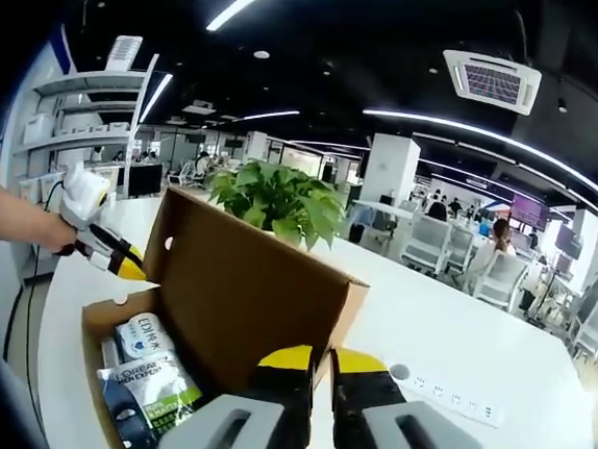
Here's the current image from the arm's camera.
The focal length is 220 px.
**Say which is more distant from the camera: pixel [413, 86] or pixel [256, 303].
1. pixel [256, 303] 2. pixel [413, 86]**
2

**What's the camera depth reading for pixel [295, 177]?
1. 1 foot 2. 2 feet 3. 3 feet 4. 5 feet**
2

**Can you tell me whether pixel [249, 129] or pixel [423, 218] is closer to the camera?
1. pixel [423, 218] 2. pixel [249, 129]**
1

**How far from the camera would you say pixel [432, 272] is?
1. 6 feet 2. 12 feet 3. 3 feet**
1

